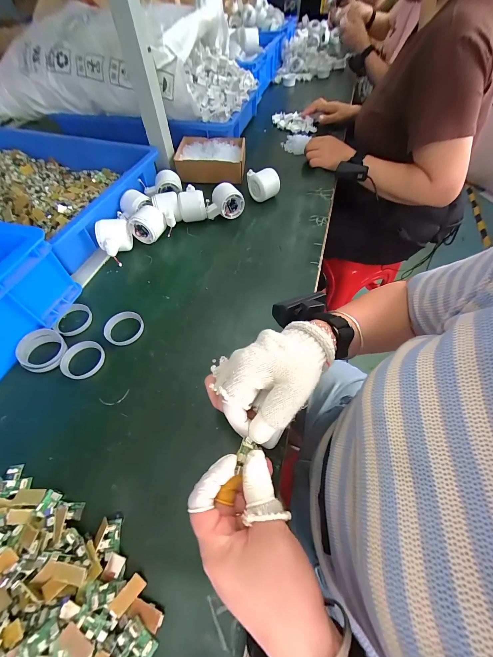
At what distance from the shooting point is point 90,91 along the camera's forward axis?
0.698 meters

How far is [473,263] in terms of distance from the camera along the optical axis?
251mm

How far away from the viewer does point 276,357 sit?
0.243m

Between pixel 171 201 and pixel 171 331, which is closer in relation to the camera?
pixel 171 331

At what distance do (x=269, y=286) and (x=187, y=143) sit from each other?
528 millimetres

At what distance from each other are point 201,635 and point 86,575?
0.119 m

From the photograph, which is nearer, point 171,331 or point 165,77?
point 171,331

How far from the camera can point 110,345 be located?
40.4 centimetres

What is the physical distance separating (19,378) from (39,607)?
26.9cm

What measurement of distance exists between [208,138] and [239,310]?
1.854ft

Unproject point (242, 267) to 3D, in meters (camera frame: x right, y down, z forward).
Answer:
(-0.009, -0.117, 0.488)

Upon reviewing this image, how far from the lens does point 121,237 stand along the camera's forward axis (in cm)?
50.8

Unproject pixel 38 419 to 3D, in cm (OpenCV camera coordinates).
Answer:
(-27.9, 12.2, 34.4)

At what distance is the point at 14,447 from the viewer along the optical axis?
32.5 cm

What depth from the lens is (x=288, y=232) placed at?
21.43 inches

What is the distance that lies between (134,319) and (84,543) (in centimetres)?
29.0

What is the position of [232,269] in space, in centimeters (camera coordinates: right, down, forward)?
(-2.6, -11.1, 48.4)

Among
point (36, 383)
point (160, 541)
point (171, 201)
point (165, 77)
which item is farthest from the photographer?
point (165, 77)

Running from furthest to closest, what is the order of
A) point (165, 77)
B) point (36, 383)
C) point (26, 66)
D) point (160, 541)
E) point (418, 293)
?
point (26, 66) > point (165, 77) > point (36, 383) > point (418, 293) > point (160, 541)

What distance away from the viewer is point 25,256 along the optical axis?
363 millimetres

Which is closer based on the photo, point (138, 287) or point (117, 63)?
point (138, 287)

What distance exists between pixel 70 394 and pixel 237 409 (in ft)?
0.885

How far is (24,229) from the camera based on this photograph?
1.228 feet
